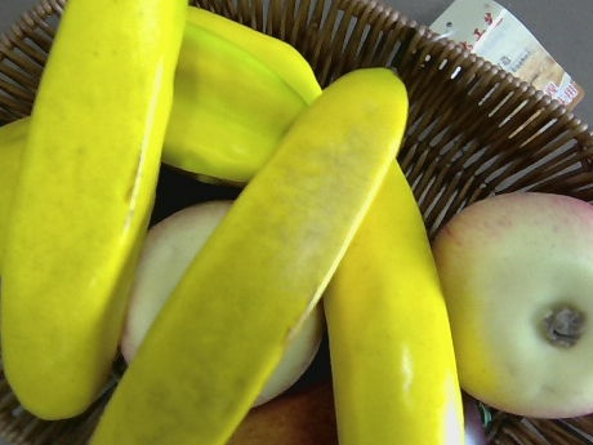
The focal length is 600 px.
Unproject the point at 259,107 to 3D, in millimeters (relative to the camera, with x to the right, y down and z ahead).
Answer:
(-13, -41, 212)

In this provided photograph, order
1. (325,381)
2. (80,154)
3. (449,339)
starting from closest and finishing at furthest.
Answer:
(80,154) → (449,339) → (325,381)

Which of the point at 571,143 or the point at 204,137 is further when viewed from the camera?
the point at 571,143

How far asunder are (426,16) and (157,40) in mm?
145

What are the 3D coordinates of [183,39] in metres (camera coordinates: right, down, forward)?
(-0.040, -0.065, 0.207)

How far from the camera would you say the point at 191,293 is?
0.17 meters

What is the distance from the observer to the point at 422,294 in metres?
0.20

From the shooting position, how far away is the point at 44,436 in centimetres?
24.9

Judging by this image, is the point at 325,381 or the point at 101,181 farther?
the point at 325,381

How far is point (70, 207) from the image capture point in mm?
171

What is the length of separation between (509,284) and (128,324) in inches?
5.07

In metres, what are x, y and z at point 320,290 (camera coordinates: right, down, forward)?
(0.007, 0.020, 0.177)

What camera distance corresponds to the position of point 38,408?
20.0 centimetres

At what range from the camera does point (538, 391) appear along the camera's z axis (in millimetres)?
199

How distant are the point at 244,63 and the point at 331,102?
37 mm

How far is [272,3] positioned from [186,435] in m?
0.17

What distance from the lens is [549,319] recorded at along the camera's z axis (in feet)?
0.64

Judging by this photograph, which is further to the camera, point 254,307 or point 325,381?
point 325,381

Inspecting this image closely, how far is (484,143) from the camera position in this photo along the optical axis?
0.25 m

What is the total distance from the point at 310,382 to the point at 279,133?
9.5cm

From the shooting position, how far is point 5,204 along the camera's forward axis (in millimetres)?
200

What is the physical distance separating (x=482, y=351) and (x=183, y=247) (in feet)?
0.35

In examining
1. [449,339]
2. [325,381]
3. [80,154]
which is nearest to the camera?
[80,154]
